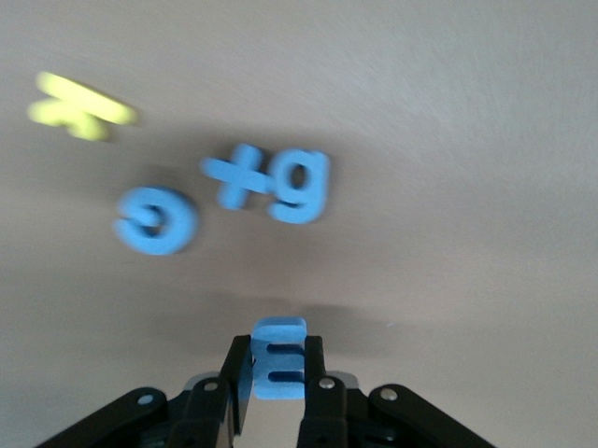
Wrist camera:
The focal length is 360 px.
Input: Check: the point at (485, 317) nearer than 0.3 m to camera? Reply YES or NO.
Output: YES.
Input: How far away does the point at (374, 58) sit from the point where this was shot (metres)?
Output: 0.151 m.
Input: Length of the straight line joining the point at (419, 428) and the point at (485, 317) (metres)?
Output: 0.107 m.
Input: How far is the point at (191, 143) beyond the point at (419, 428) as seen from the camera (metres)?
Output: 0.068 m.
Input: From this vantage point, how far off is the point at (486, 16) (metres)?
Output: 0.146 m.
